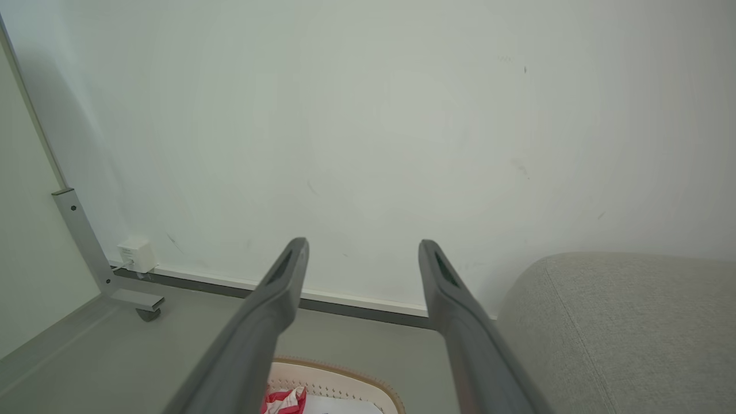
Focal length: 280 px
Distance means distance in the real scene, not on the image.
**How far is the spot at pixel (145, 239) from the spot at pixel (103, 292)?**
The distance is about 18.4 centimetres.

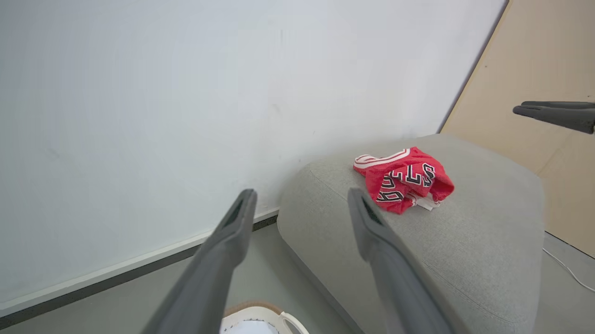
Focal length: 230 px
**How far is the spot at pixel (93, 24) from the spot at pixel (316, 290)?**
The distance is about 72.5 centimetres.

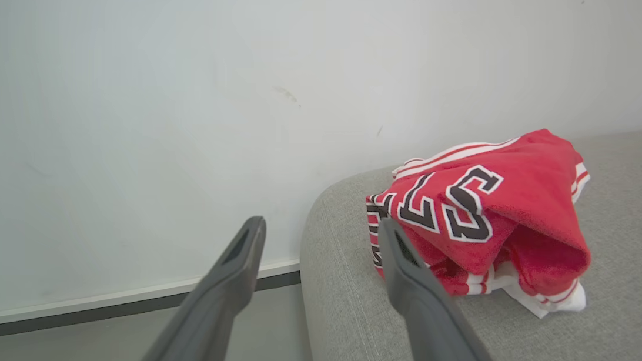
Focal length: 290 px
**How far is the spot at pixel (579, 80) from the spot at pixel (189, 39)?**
The distance is about 69.7 centimetres.

